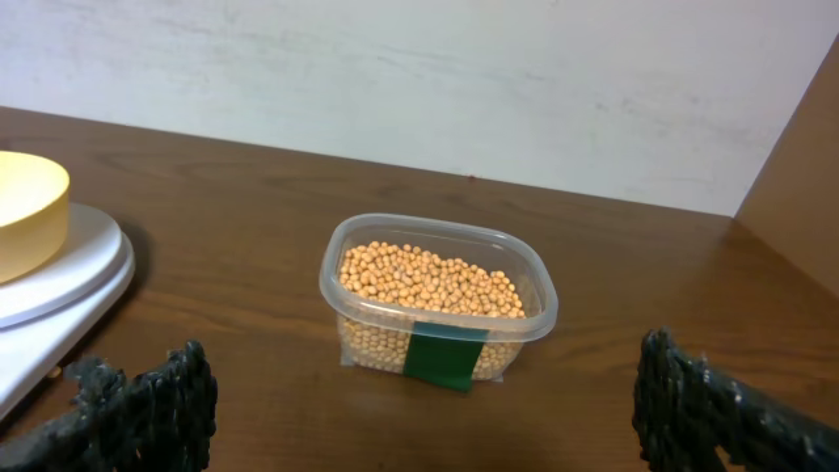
**How far are the fingers' ends from the green label? Tell me briefly.**
My estimate: 18.8 centimetres.

**How far must you still advance to be level with the white kitchen scale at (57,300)? Tell me briefly.**
Roughly 14.8 centimetres ahead of the tips.

**Quick one: fingertip distance to the pale yellow bowl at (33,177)? Tell me briefly.**
About 34.3 centimetres from the pale yellow bowl.

